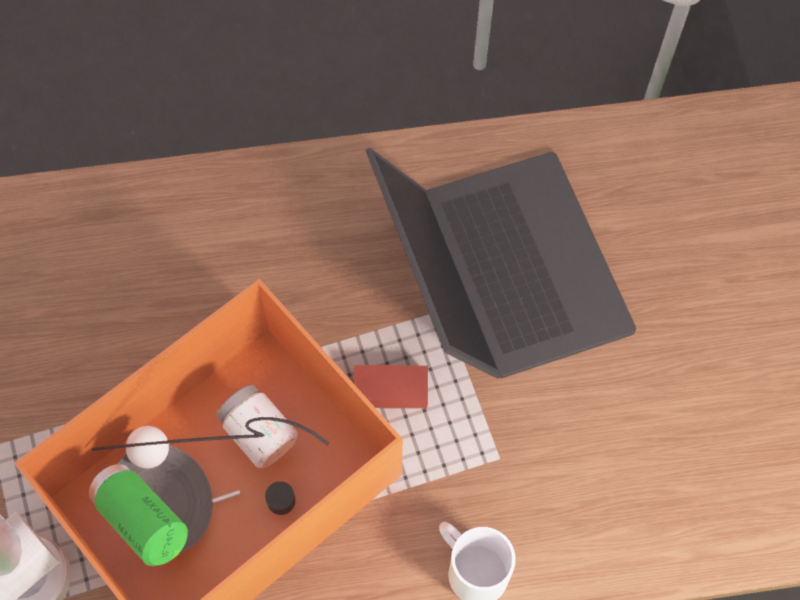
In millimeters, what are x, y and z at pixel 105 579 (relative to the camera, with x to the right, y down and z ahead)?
(-364, 346, 1605)

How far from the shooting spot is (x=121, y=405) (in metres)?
1.75

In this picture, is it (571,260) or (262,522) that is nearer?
(262,522)

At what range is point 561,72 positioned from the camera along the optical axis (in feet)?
9.39

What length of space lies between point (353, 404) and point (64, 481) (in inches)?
16.56

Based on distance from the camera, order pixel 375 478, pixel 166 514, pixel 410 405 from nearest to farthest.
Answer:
pixel 166 514 → pixel 375 478 → pixel 410 405

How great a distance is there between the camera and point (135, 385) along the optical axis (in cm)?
173.3

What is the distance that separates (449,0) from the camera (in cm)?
293.7

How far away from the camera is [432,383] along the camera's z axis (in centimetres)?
189.2

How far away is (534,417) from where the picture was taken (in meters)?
1.87

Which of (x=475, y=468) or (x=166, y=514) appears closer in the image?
(x=166, y=514)

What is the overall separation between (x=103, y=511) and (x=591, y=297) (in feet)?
2.53

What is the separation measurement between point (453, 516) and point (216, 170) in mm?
659

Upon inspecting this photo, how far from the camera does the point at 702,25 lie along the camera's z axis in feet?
8.82

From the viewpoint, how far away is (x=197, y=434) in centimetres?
185.6

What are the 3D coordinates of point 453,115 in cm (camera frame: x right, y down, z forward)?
(11.6, -40.0, 281.5)

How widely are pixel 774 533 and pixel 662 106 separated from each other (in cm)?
70.1

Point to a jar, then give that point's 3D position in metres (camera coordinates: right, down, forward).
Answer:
(138, 515), at (-0.327, 0.269, 1.623)
